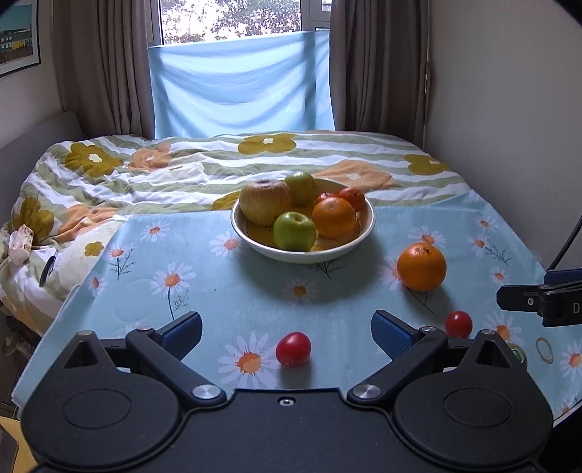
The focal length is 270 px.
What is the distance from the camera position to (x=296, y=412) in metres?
0.056

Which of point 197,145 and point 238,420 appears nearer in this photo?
point 238,420

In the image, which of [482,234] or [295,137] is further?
[295,137]

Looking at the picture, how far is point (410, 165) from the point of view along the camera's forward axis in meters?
1.014

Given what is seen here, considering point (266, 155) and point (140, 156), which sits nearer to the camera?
point (266, 155)

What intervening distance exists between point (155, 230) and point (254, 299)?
0.755 ft

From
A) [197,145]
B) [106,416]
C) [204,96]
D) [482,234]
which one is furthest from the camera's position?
[204,96]

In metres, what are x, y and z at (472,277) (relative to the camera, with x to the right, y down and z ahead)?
(0.255, 0.033, 0.308)

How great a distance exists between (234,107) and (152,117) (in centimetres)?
54.6

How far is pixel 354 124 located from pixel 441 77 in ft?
2.015

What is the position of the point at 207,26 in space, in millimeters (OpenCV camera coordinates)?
(-474, -1359, 1150)

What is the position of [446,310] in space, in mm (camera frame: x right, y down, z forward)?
(187, 68, 273)

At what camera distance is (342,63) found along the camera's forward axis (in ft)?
3.948

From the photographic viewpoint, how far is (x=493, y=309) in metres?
0.264

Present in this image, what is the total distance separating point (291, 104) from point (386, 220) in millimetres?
1393

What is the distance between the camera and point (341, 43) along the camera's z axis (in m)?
1.115

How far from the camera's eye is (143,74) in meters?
1.189

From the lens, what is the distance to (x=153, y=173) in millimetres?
1048

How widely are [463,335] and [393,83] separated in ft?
4.997

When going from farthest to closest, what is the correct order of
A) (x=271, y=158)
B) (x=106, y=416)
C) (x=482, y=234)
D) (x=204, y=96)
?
(x=204, y=96), (x=271, y=158), (x=482, y=234), (x=106, y=416)

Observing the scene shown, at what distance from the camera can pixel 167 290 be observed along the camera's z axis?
314 millimetres

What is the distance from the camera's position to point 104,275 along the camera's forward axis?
1.089 feet

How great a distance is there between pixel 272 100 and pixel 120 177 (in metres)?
0.998
